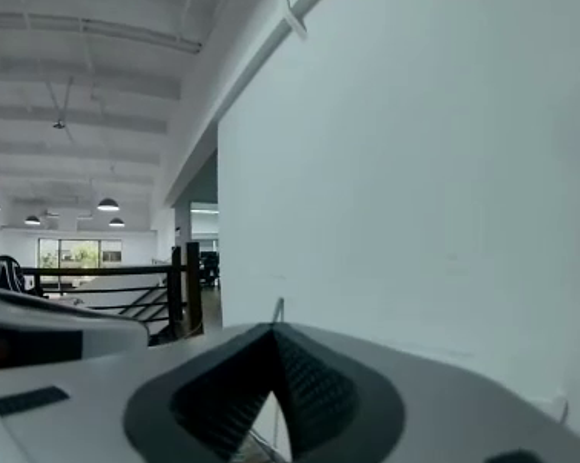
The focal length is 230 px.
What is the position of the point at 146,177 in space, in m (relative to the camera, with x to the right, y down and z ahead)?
(-3.254, -1.188, 4.601)

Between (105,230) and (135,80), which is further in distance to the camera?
(105,230)

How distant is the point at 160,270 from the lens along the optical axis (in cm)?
223.5

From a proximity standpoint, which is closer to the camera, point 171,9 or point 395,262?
point 395,262

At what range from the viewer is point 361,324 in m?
0.606

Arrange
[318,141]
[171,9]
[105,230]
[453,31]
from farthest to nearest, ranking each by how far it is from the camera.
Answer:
[105,230]
[171,9]
[318,141]
[453,31]

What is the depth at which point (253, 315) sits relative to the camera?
1099 millimetres

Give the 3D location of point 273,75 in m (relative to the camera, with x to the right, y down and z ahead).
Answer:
(-0.068, -0.726, 0.939)

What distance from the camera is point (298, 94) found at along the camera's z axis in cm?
80.3

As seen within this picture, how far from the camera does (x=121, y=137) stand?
3.538m

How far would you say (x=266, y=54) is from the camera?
37.85 inches

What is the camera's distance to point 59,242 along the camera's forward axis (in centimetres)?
380.4

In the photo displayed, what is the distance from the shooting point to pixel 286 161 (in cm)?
88.0

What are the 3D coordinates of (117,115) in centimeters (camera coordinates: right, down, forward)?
(-303.3, -198.5, 314.1)

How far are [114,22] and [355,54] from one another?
246.0 cm

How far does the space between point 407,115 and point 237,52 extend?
1268 millimetres

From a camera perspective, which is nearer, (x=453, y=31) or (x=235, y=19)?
(x=453, y=31)

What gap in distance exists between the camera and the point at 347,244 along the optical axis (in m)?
0.648

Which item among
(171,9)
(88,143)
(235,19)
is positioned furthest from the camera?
(88,143)

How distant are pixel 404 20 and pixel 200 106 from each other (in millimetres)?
1906

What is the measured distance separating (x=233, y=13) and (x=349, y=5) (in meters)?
1.265

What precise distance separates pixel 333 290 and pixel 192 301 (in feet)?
7.142

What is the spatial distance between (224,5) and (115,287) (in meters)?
2.975
